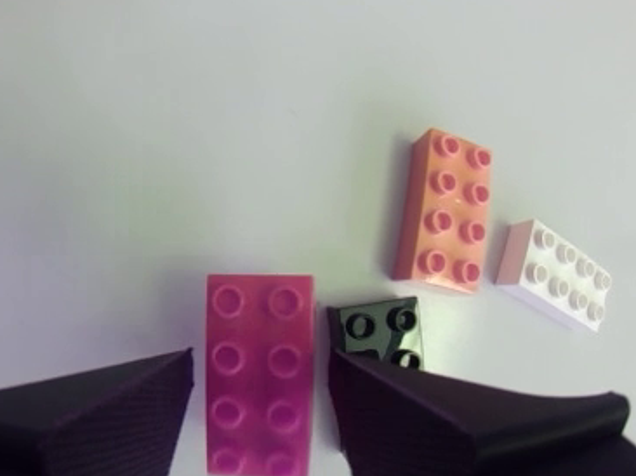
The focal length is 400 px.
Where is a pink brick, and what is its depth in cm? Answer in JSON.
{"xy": [259, 304], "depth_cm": 13.3}
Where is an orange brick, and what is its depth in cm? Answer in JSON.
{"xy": [442, 244], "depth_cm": 14.1}
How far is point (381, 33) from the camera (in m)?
0.169
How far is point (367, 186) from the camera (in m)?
0.161
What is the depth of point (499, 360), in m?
0.157
